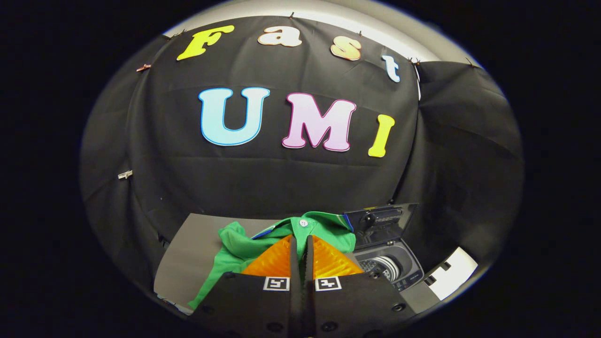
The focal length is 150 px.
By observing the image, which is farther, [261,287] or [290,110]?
[290,110]

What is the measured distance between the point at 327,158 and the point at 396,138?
55.4 cm

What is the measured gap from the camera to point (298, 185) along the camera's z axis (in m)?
0.828

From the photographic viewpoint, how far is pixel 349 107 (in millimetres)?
736

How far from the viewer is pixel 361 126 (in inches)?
31.23

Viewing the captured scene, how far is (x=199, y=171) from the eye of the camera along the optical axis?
657 mm

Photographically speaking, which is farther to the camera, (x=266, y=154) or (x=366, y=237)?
(x=266, y=154)

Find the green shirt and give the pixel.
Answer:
(244, 246)

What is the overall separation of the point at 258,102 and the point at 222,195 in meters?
0.568

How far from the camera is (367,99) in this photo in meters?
0.743

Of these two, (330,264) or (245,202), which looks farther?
(245,202)

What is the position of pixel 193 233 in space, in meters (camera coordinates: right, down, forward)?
(-0.246, 0.148, 0.256)

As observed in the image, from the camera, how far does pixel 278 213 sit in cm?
85.4

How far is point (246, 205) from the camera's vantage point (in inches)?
31.17

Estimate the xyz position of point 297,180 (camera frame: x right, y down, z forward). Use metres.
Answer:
(-0.031, 0.031, 0.815)

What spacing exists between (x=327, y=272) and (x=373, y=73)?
1.099m

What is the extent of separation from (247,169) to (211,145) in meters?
0.229

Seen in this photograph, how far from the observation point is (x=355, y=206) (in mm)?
986
